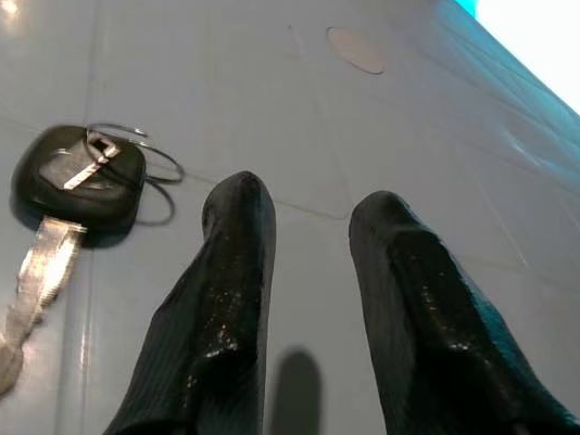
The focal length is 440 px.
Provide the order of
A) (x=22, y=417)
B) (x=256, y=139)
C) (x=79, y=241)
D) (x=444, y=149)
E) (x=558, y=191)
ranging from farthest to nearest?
(x=558, y=191)
(x=444, y=149)
(x=256, y=139)
(x=79, y=241)
(x=22, y=417)

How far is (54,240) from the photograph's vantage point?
125 mm

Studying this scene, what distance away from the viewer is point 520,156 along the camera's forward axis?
1.168 feet

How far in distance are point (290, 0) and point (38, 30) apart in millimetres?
182

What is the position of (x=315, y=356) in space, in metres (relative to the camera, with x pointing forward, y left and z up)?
(0.145, -0.008, -0.045)

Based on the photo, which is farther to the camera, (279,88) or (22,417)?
(279,88)

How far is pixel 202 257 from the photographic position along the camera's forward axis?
0.239 ft

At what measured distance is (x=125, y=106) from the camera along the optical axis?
168mm

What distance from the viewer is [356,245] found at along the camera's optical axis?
0.339 ft

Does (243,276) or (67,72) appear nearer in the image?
(243,276)

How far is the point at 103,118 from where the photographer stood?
0.16 meters

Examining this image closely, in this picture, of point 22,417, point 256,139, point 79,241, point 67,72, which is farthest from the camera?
point 256,139

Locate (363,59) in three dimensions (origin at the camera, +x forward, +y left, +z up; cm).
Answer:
(30.4, -5.2, 11.3)

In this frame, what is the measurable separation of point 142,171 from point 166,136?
0.03 metres

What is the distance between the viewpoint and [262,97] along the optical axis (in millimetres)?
218

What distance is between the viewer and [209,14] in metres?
0.24

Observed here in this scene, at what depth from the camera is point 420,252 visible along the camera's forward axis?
71 millimetres

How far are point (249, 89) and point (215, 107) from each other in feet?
0.09

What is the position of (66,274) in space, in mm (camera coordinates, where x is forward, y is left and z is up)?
(123, 63, -16)

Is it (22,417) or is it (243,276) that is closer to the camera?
(243,276)

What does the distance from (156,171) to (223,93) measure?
64 mm

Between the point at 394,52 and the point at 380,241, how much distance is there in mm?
303

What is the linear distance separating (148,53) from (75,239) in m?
0.10
